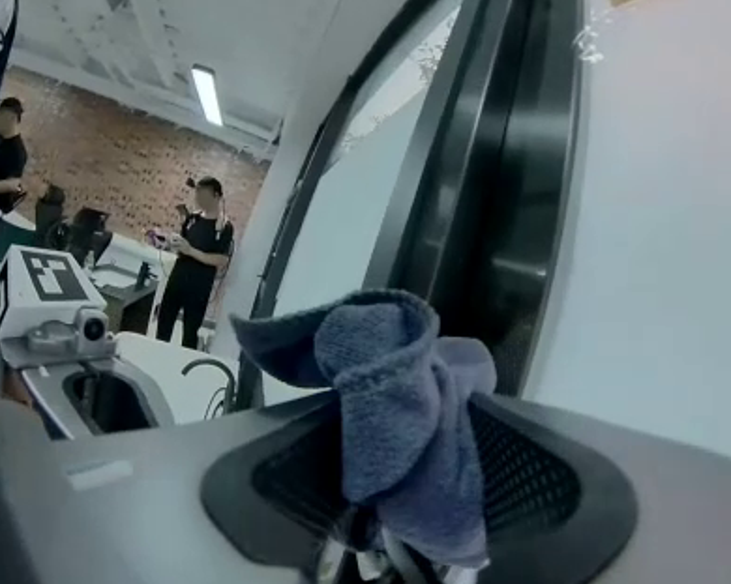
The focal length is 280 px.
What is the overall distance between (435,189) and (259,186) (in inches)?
158.01

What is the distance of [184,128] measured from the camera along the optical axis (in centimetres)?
327.0

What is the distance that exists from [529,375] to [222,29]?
2827 millimetres

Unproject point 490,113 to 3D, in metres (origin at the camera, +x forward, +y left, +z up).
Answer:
(0.221, -0.116, 0.173)

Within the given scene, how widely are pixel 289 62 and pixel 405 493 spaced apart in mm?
2739

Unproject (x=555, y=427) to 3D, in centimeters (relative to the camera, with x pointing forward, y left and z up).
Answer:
(6.9, -5.4, -4.2)

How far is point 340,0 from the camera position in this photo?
1090mm

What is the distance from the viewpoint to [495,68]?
21.7 cm

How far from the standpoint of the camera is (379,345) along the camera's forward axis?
0.09 meters

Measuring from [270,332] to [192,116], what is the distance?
4.44 meters

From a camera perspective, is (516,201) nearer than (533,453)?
No

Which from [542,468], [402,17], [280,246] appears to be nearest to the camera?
[542,468]

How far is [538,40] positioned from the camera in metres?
0.20

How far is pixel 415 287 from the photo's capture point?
0.815ft

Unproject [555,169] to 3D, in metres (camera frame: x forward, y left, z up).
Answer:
(0.174, -0.146, 0.094)

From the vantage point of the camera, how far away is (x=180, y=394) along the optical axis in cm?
138.5

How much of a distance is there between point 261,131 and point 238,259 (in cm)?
202.0

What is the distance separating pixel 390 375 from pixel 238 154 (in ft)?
14.16

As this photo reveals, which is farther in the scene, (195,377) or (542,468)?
(195,377)

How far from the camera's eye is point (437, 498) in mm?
90

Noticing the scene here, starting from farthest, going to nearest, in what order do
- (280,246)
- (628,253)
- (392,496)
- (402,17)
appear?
1. (280,246)
2. (402,17)
3. (628,253)
4. (392,496)

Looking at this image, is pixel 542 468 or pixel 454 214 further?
pixel 454 214

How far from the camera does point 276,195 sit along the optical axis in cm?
262.0
